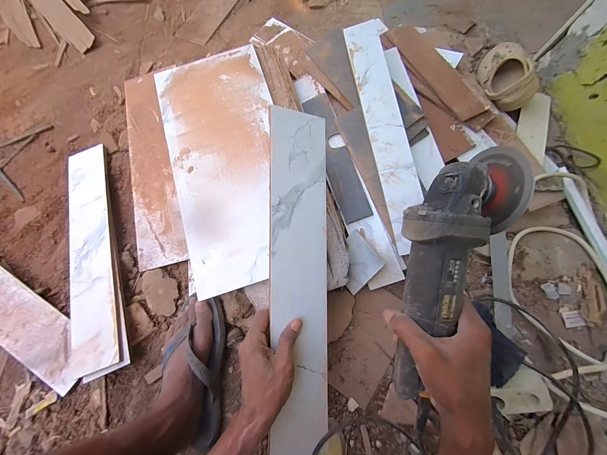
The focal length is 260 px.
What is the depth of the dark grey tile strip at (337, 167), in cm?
54.5
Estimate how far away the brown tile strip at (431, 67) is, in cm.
56.4
